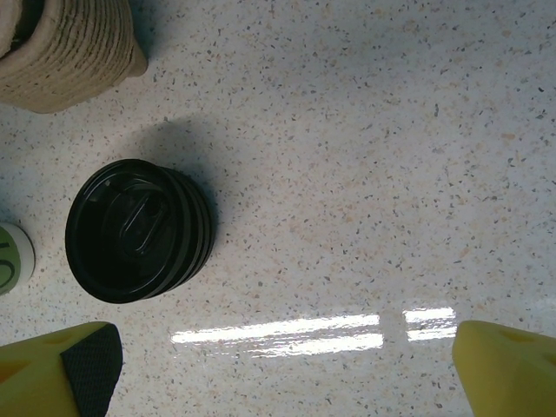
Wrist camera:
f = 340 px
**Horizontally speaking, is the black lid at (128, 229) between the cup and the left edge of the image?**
no

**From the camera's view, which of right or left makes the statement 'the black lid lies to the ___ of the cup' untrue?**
left

